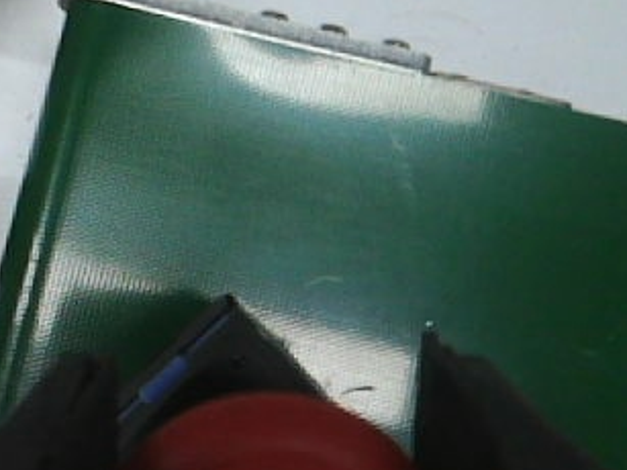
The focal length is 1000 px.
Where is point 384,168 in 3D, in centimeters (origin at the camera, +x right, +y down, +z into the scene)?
(1.5, -1.4, 21.5)

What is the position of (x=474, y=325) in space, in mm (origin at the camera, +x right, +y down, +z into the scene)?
(34, 19, 214)

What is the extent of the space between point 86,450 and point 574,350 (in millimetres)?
133

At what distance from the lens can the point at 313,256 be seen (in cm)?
21.1

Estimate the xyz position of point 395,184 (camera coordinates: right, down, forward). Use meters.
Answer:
(0.017, -0.011, 0.215)

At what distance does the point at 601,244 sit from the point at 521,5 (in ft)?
0.34

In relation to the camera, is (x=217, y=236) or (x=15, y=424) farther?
(x=217, y=236)

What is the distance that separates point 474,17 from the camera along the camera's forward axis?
295mm

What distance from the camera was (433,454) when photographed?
0.13m

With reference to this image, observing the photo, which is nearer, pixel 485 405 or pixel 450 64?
pixel 485 405

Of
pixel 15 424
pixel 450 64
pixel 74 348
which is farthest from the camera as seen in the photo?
pixel 450 64

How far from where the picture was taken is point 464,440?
0.12 meters

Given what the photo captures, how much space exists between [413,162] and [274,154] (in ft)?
0.10

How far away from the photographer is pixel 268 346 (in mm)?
186

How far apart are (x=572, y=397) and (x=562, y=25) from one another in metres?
0.13

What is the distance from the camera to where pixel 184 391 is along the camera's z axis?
0.18 meters

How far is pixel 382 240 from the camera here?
0.21 m

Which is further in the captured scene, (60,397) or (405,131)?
(405,131)

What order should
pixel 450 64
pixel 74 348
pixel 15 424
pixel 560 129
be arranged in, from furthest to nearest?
1. pixel 450 64
2. pixel 560 129
3. pixel 74 348
4. pixel 15 424

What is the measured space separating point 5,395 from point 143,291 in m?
0.03

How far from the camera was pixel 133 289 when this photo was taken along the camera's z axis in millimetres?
204

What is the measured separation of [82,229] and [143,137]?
0.075ft

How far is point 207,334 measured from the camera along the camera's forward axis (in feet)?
0.60
